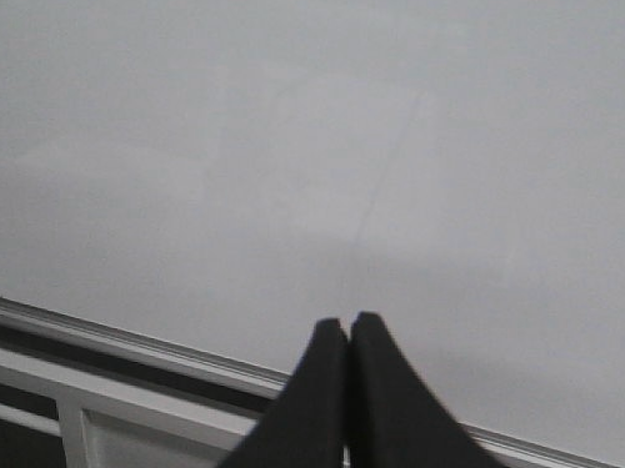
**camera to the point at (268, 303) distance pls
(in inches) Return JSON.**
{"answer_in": 13.6}

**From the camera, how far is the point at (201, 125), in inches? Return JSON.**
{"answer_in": 12.1}

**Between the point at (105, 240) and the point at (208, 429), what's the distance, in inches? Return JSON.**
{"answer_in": 5.4}

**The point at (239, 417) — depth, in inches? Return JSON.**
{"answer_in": 15.7}

